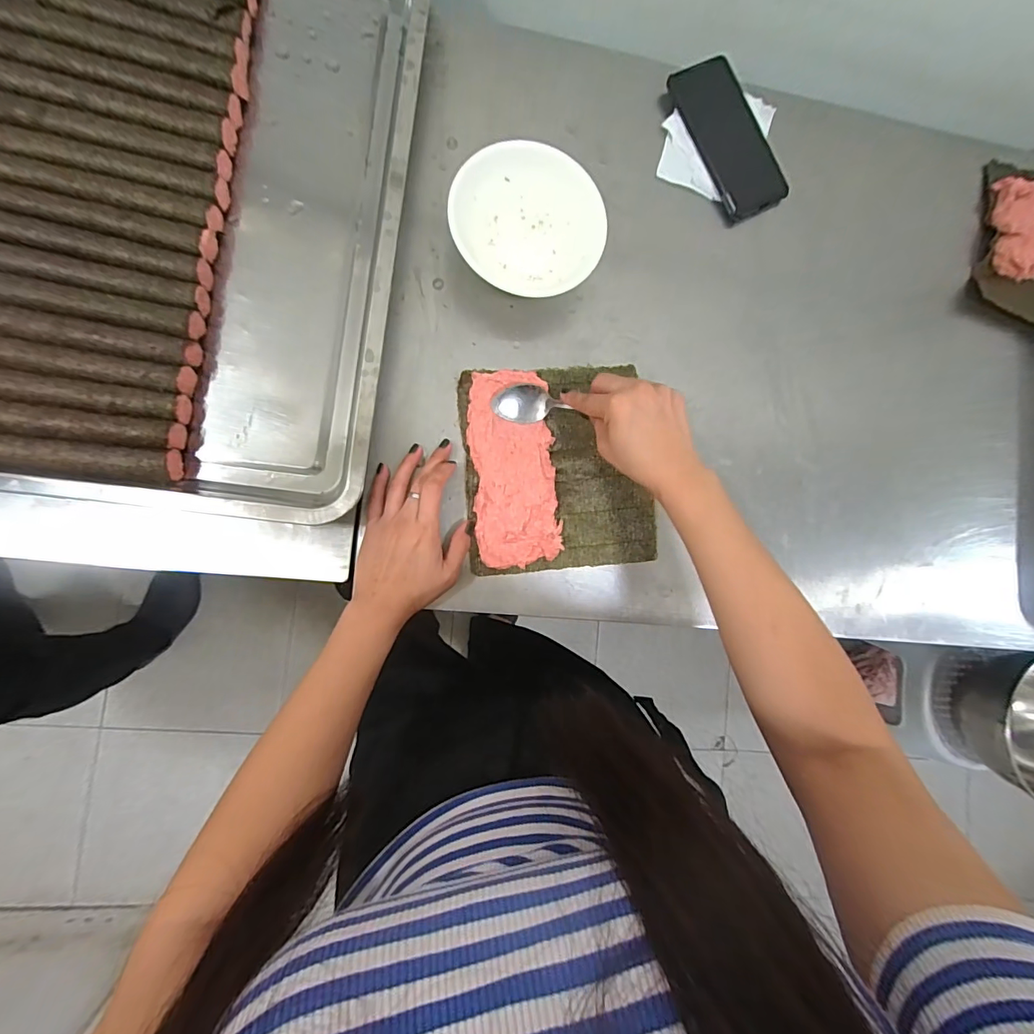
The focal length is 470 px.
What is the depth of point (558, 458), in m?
0.452
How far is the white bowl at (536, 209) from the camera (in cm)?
45.6
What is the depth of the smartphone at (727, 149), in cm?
50.9
